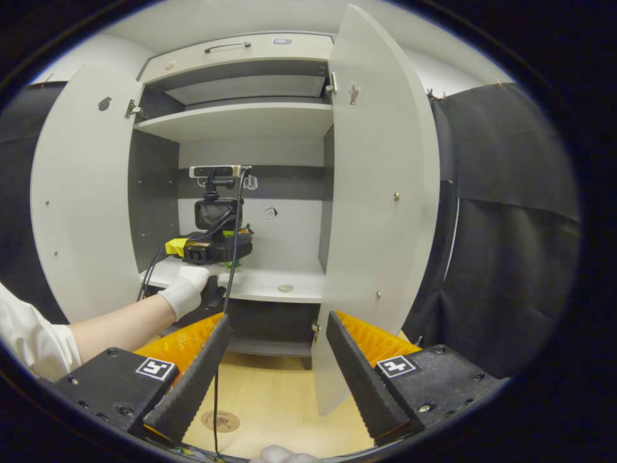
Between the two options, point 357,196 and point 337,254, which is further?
point 337,254

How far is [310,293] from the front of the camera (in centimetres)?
43.1

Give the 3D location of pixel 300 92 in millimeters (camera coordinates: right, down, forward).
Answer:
(1, -519, 531)

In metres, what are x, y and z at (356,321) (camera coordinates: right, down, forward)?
(0.035, 0.068, 0.125)

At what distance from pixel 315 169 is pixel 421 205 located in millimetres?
548

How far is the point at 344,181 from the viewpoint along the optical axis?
0.315 m

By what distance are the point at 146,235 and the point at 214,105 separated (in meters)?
0.548

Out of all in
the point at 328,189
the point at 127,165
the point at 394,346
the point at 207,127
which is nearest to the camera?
the point at 394,346

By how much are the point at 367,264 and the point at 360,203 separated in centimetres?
8.5

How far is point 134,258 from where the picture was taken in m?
0.370

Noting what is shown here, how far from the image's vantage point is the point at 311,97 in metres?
0.572

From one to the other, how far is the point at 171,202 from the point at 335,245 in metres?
0.539

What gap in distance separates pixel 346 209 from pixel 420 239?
179mm

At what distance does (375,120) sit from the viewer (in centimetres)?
18.4

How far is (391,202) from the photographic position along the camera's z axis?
0.173 meters

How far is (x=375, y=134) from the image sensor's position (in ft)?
0.627

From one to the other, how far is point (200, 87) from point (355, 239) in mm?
632

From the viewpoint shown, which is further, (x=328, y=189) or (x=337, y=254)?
(x=328, y=189)

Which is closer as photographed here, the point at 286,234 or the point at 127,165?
the point at 127,165

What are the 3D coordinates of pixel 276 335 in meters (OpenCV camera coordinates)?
(-0.086, 0.363, 0.549)

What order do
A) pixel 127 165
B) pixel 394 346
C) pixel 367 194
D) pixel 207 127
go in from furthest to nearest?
1. pixel 207 127
2. pixel 127 165
3. pixel 367 194
4. pixel 394 346

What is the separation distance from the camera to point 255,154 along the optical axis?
603 millimetres

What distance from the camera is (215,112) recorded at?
0.338 meters
